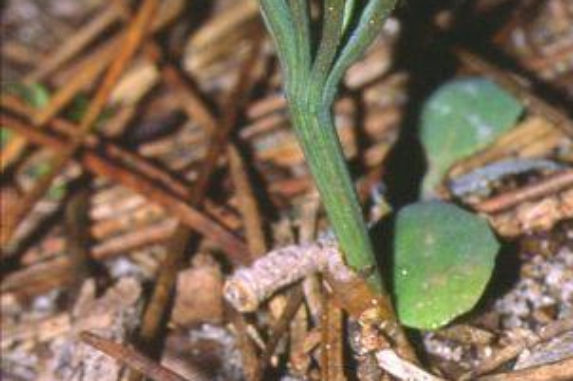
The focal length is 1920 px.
How far do you reckon the round green leaf at (439, 262) is from the green stem at (332, 179)? Roughly is fine.
13 mm
Need depth of the green stem at (332, 179) from the camera.
1: 576 mm
2: 1171 mm
3: 139 mm
4: 283 mm
3
The spot at pixel (556, 54) — depth?
1: 173 mm
2: 82 mm
1
If you stretched a string from the spot at pixel (482, 124) straight to the spot at pixel (425, 2), how long would it be?
1: 31 mm
2: 47 mm
3: 20 mm
3
Of the two, the spot at pixel (425, 2) and the round green leaf at (439, 262), which one is farther back?
1: the spot at pixel (425, 2)
2: the round green leaf at (439, 262)
1
If you stretched a string from the spot at pixel (556, 54) straight to the spot at pixel (198, 99), how long would it be?
1: 15 mm
2: 33 mm
2
